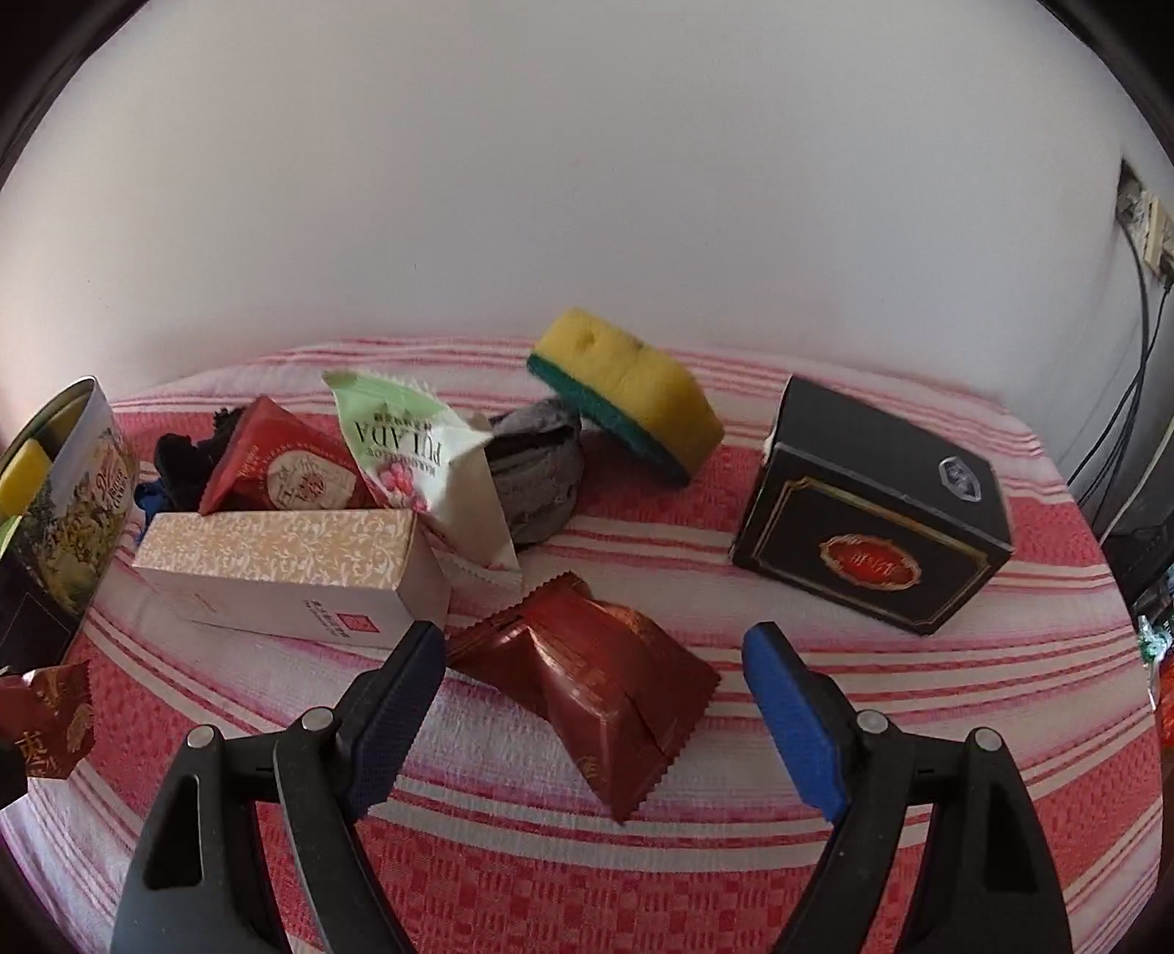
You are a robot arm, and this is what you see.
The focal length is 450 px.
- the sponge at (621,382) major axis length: 82 mm
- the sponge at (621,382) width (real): 34 mm
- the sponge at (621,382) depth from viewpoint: 148 mm
